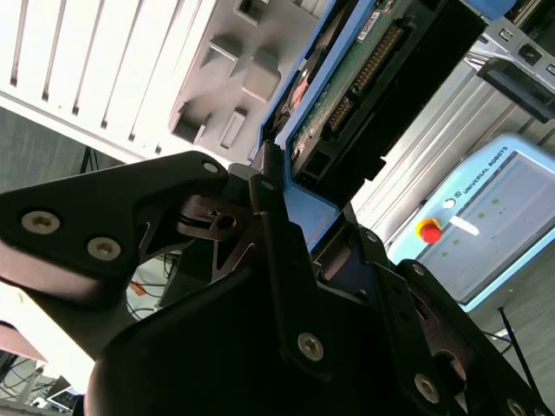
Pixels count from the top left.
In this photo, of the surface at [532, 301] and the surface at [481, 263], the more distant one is the surface at [532, 301].
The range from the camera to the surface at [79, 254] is 2.6 inches.
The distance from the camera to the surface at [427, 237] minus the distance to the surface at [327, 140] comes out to 14.7 inches.
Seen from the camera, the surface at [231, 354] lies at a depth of 2.6 inches.
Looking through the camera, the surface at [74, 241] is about 2.7 inches away.
